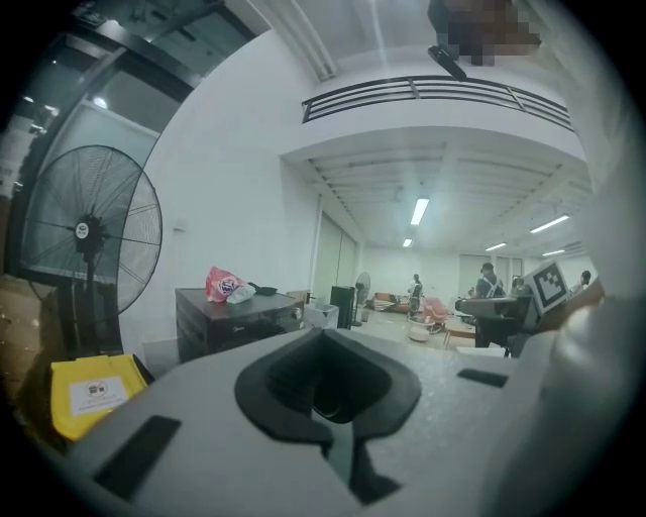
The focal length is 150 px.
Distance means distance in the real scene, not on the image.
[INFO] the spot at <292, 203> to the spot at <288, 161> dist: 2 ft.
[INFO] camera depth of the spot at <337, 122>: 4 ft.
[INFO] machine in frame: 1.
